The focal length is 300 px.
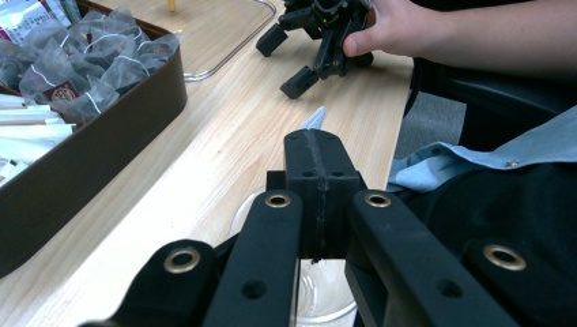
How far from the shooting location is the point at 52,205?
0.203 meters

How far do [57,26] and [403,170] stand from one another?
1.260ft

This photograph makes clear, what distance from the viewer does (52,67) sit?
0.227m

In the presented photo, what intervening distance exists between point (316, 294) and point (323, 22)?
0.279m

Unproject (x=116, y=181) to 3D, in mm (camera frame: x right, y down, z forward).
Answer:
(-147, 15, 250)

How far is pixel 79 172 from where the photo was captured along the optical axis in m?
0.214

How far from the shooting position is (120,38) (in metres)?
0.267

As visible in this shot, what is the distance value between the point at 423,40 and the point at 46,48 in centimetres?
36.3

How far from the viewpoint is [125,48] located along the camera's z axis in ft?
0.864

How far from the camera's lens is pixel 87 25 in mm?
282

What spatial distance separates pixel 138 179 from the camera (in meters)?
0.254

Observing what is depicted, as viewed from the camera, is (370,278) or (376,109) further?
(376,109)

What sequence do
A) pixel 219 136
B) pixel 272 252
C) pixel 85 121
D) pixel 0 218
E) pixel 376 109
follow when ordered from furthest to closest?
pixel 376 109
pixel 219 136
pixel 85 121
pixel 0 218
pixel 272 252

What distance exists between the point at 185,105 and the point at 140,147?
7.3 cm

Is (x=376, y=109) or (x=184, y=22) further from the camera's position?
(x=184, y=22)

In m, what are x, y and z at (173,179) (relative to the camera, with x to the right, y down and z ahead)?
(-0.101, 0.013, 0.259)

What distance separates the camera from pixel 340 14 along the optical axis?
31.4 centimetres
